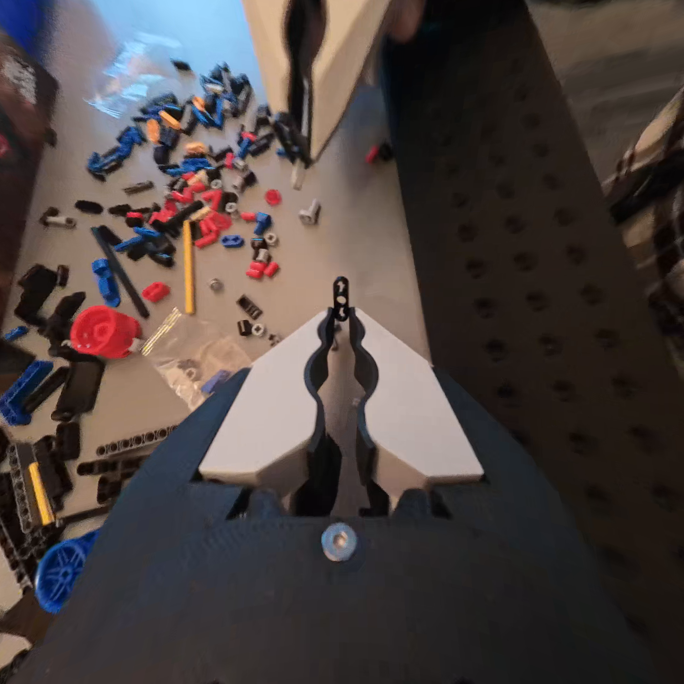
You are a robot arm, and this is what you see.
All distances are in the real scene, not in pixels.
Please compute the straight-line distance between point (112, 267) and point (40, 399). approx 9.9 cm
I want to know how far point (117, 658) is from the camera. Estimated at 3.8 cm.
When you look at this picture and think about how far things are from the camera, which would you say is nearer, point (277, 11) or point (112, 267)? It looks like point (277, 11) is nearer.
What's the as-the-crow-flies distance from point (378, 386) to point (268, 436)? approx 3.5 cm
